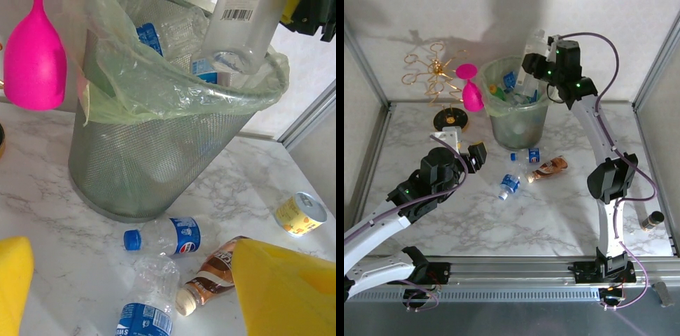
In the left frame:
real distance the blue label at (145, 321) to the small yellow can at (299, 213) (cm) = 41
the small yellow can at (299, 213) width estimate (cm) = 9
